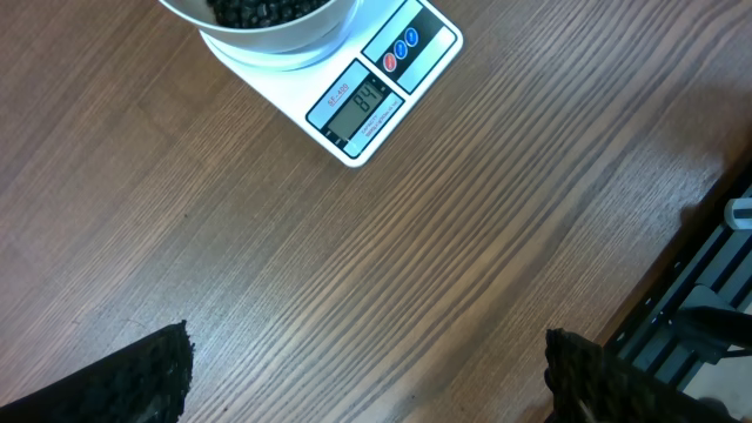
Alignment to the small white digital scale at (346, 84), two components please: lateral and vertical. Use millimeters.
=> 26 mm left, 29 mm up
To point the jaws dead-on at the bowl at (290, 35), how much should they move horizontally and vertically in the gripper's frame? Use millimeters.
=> 58 mm left, 66 mm up
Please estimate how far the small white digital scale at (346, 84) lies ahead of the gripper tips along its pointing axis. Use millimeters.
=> 261 mm
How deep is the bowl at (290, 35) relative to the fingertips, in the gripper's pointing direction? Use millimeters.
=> 211 mm
